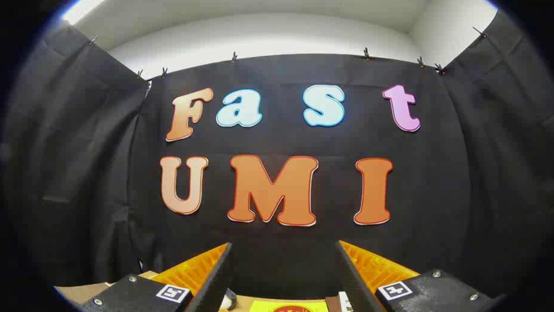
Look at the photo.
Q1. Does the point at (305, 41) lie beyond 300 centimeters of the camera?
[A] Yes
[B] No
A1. [B]

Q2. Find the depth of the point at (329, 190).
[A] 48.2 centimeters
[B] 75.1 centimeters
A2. [B]

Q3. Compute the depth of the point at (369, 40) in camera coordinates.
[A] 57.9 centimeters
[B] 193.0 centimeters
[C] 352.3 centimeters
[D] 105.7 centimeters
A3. [D]

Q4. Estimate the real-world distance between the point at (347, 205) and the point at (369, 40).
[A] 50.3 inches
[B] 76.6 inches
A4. [A]

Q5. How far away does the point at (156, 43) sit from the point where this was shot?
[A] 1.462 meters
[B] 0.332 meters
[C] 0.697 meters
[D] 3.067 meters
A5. [A]

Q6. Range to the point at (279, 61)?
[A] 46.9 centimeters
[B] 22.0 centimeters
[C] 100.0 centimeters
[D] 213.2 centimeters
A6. [C]

